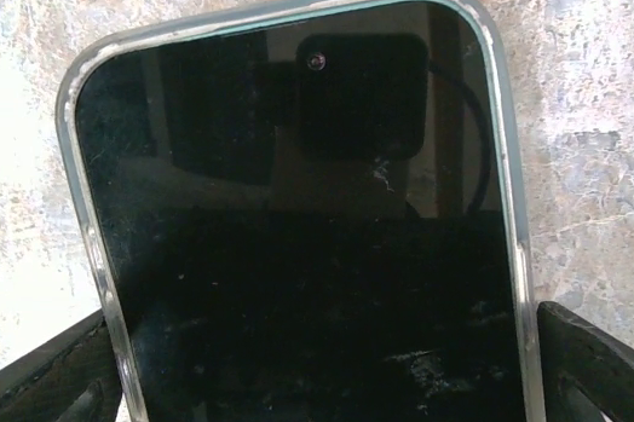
<question>fingers to the phone near 292,168 how far
I need it in centimeters. Use a full sentence.</question>
<answer>Measured at the fingertips, my distance to the phone near 292,168 is 3.4 cm.</answer>
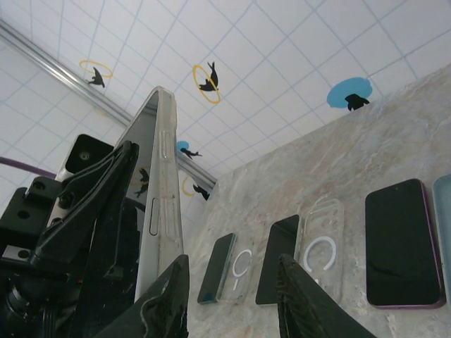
<question>fingers to the case near 320,251 how far
I need it in centimeters. Use a full sentence.</question>
<answer>Measured at the fingertips, my distance to the case near 320,251 is 32.4 cm.</answer>
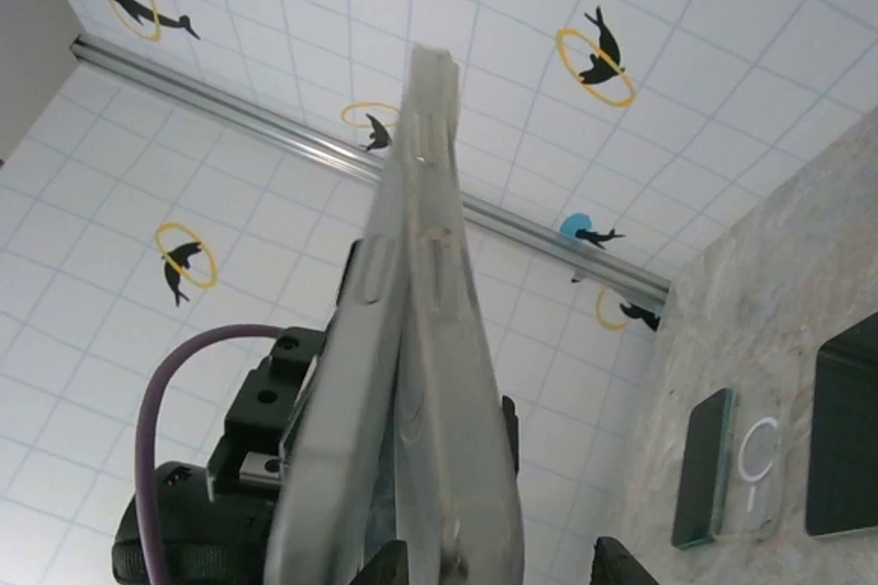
<question>fingers to the dark phone near 849,425 how far
I need it in centimeters. Use a full sentence.</question>
<answer>Measured at the fingertips, my distance to the dark phone near 849,425 is 36.0 cm.</answer>
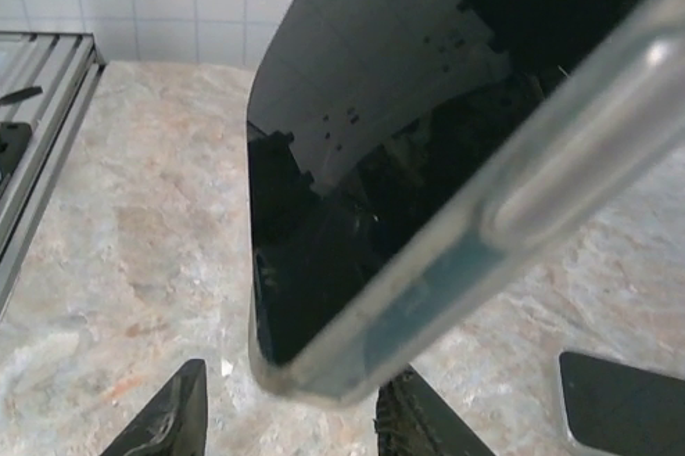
<question>fingers to the phone near 637,422 how far
I need it in centimeters. Use a full sentence.</question>
<answer>Measured at the fingertips, my distance to the phone near 637,422 is 34.8 cm.</answer>
